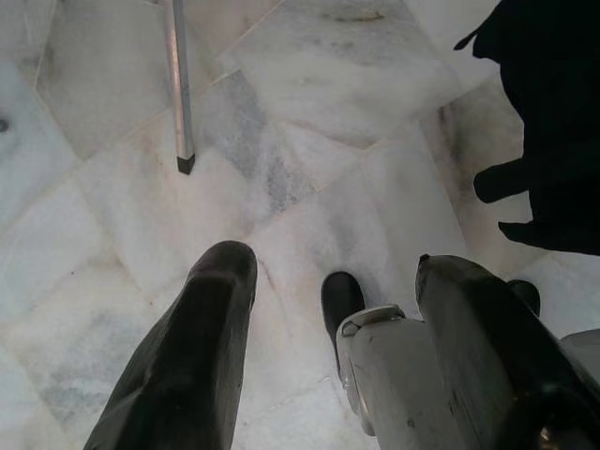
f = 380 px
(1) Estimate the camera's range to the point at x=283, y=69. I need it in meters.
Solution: Maybe 0.703 meters.
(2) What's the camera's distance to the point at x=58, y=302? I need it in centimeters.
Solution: 70.0 centimeters or so.
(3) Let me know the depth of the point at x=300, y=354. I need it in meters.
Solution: Looks like 0.670 meters.
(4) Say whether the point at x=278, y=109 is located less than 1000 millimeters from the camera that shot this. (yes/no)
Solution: yes
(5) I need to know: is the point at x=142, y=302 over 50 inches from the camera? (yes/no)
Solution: no
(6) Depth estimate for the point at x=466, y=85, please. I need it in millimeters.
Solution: Maybe 688 millimeters.
